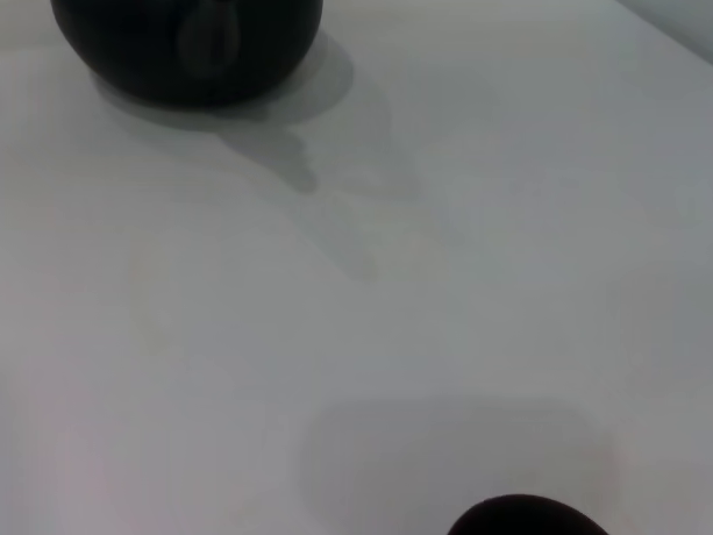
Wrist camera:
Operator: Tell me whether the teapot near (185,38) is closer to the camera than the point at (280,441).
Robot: no
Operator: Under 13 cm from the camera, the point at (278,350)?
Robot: no
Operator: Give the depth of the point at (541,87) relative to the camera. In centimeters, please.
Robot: 39.8
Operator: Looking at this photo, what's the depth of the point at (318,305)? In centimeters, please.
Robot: 27.1
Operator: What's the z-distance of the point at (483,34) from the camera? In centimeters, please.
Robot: 44.0
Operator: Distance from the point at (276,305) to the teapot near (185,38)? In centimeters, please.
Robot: 11.9
